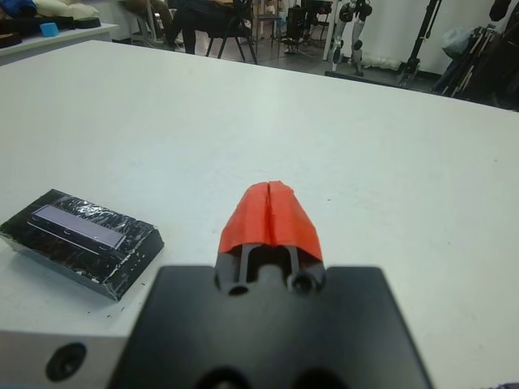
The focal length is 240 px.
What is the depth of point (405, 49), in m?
2.843
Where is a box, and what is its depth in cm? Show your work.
Position in the image: (98, 246)
Edge pixels: (62, 274), (96, 205)
Span in pixels = √((96 - 62)² + (274 - 205)²) = 77 px
Physical span ≈ 5.9 cm
Distance = focal length · physical span / span in pixels = 240 · 5.9 / 77 = 18.4 cm
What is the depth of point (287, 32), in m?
3.319
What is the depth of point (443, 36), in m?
2.508
